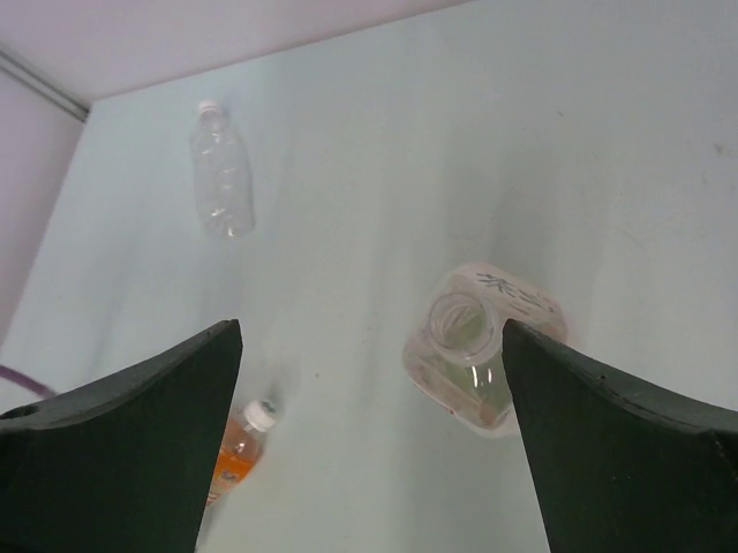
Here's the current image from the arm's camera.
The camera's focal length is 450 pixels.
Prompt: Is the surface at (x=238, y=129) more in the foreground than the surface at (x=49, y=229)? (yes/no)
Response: Yes.

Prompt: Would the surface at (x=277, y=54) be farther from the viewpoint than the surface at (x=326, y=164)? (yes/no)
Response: Yes.

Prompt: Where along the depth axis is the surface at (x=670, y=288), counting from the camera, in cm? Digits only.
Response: 35.5

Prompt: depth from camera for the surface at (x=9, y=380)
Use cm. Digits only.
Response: 66.9

